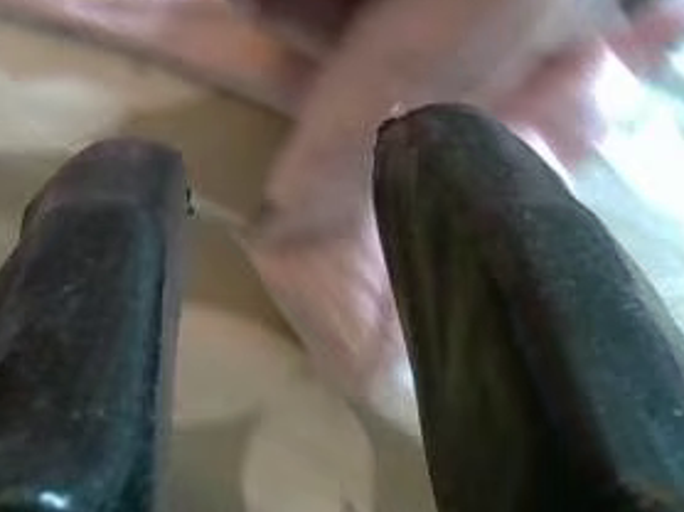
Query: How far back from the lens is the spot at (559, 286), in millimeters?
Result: Around 69 millimeters.
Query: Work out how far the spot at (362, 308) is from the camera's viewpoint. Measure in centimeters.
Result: Maybe 20.9 centimeters.
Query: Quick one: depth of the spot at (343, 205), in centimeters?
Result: The spot at (343, 205) sits about 19.2 centimeters away.
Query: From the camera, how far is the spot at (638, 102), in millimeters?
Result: Roughly 242 millimeters.
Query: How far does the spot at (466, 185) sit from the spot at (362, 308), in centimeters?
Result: Best guess: 12.4 centimeters.
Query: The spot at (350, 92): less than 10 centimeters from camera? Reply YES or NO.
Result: NO
